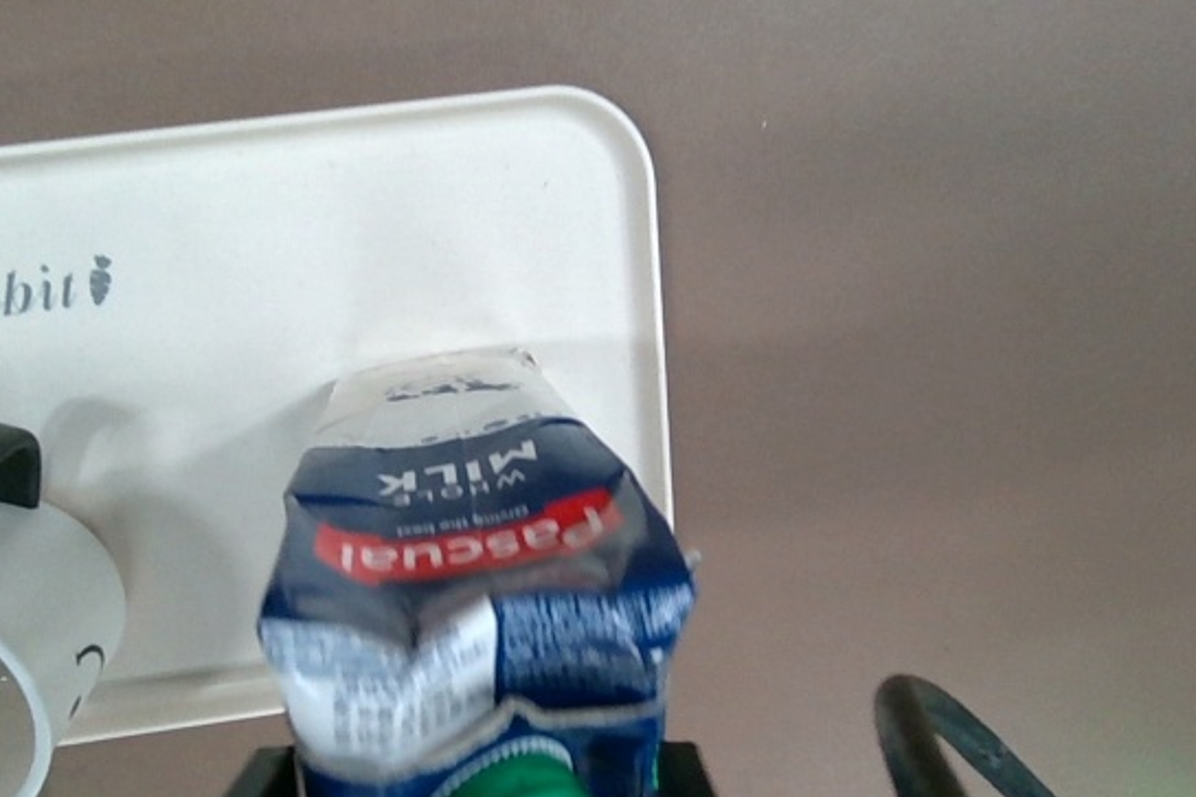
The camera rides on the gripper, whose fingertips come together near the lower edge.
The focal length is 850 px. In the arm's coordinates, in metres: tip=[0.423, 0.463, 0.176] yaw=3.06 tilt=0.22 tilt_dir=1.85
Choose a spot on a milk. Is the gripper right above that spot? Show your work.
Milk: at (472, 659)
Going straight down, the gripper lands at: (476, 776)
Gap right in the picture ≈ 0.000 m
Gap up in the picture ≈ 0.039 m
Picture right, in the arm's axes = (cos(yaw), sin(yaw)) = (cos(3.06), sin(3.06)) = (-0.997, 0.082)
Picture up, in the arm's axes = (-sin(yaw), cos(yaw)) = (-0.082, -0.997)
Move = gap right * picture right + gap up * picture up = 0.000 * (-0.997, 0.082) + 0.039 * (-0.082, -0.997) = (-0.003, -0.039) m
Goal = tip + move = (0.423, 0.463) + (-0.003, -0.039) = (0.420, 0.424) m
Length of the move = sqrt((-0.003)^2 + (-0.039)^2) = 0.039 m
Lined up (within 0.02 m)? 0.039 >= 0.02, so no
